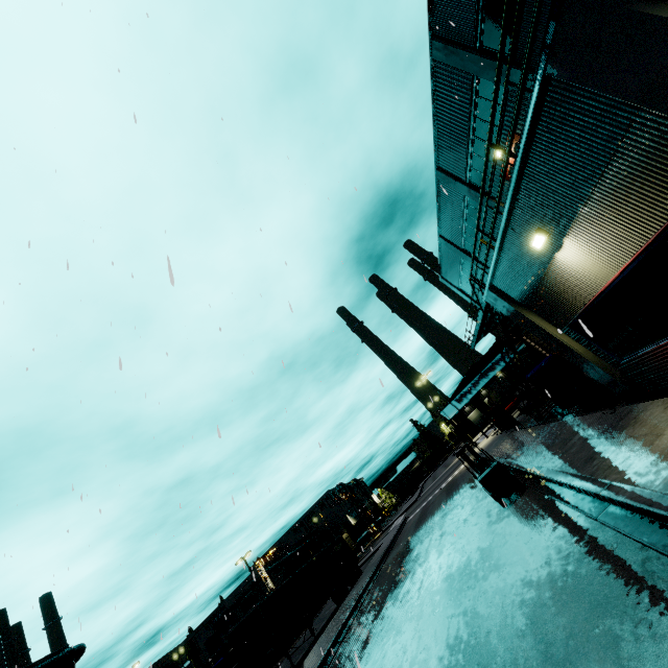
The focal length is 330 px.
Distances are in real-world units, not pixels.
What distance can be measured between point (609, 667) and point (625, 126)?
6.63m

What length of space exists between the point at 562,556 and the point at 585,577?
3.66ft

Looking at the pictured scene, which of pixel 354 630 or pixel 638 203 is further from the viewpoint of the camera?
pixel 354 630

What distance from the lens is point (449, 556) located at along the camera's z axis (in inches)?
485

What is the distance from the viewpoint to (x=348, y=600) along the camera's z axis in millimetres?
22062

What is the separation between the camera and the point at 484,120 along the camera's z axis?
16891mm

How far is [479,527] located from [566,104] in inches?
508

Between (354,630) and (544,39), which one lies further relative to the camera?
(354,630)

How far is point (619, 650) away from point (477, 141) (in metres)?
20.8

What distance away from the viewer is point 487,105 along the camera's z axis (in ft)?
52.9

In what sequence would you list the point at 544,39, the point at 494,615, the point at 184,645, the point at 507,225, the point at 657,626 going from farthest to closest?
the point at 184,645
the point at 544,39
the point at 507,225
the point at 494,615
the point at 657,626

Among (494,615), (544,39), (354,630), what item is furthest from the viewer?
(354,630)

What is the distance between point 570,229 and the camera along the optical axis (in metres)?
6.71

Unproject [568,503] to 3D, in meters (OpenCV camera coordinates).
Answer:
(5.36, 3.88, 7.64)

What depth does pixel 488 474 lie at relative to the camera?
38.8ft

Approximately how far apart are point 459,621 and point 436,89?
71.9 ft

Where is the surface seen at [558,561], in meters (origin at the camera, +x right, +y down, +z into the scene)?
(4.15, 4.19, 6.17)

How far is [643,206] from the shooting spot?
5227 mm

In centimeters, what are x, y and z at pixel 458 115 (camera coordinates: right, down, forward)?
(663, -1163, 1777)

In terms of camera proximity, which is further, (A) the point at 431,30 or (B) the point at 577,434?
(A) the point at 431,30

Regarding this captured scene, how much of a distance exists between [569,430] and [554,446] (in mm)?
807

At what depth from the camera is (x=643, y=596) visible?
404cm

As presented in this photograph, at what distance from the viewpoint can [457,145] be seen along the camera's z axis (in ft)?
64.1
